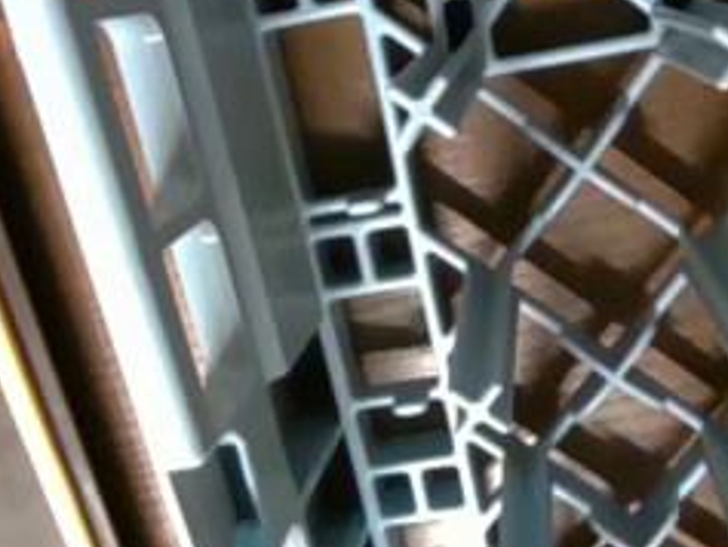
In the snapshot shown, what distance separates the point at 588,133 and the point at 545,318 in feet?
0.154

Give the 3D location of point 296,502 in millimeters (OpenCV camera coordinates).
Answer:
(-15, 51, 223)

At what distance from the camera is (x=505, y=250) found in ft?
0.852

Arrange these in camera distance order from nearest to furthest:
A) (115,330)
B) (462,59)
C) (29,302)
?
(115,330), (462,59), (29,302)

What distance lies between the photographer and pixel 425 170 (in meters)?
0.257

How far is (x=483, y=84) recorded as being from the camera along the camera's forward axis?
241 millimetres

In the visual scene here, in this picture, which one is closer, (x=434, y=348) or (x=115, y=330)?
(x=115, y=330)

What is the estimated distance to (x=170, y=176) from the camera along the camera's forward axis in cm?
19.4

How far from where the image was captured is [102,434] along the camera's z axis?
293 mm

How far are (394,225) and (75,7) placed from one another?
102 mm

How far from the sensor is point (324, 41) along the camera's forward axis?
0.823 feet

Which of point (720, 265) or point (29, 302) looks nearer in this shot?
point (720, 265)

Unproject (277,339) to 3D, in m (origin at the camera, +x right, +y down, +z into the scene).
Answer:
(-0.018, 0.015, 0.226)

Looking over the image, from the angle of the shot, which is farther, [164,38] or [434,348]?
[434,348]

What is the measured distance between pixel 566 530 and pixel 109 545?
0.444 feet

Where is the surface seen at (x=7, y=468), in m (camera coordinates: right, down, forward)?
(-0.104, 0.058, 0.302)

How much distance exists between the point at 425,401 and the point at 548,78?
0.292 feet

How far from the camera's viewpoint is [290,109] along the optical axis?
0.831 ft

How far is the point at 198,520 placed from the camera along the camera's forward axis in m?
0.188

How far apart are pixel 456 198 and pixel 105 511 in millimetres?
140

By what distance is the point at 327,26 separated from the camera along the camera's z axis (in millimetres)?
249

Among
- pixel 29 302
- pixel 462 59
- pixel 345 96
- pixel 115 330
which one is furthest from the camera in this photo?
pixel 29 302
